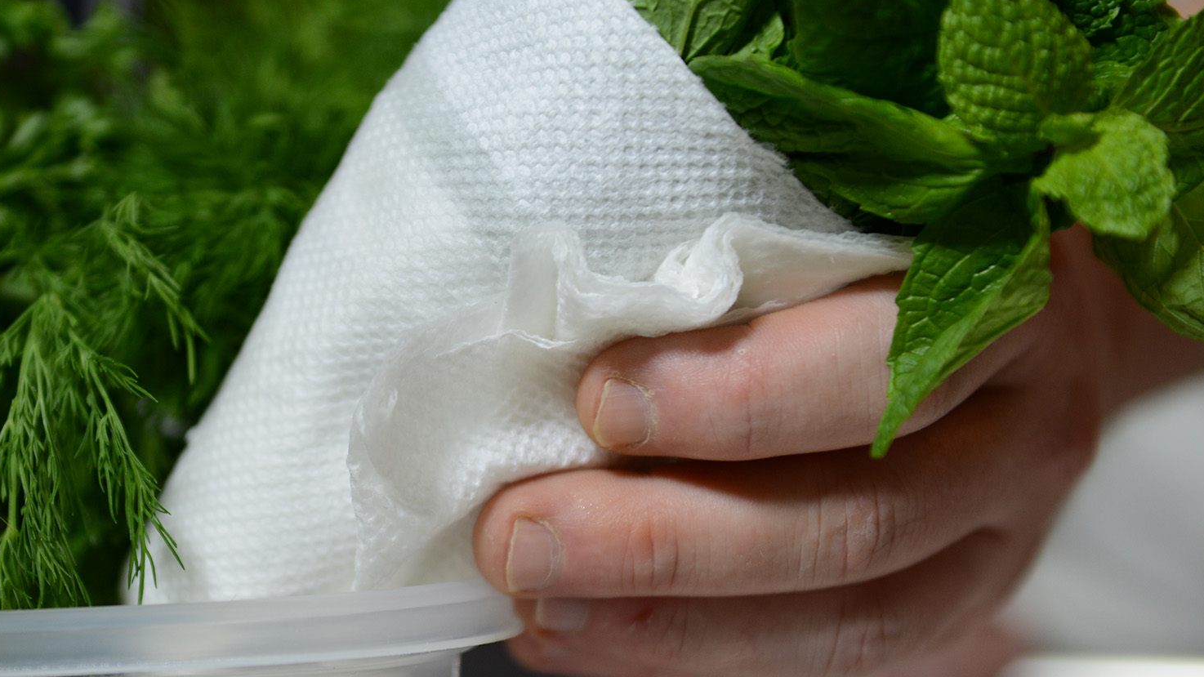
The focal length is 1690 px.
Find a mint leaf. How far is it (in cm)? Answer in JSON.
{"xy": [848, 139], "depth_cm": 18.8}
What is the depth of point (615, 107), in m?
0.20
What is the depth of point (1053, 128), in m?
0.18
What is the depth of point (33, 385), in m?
0.22
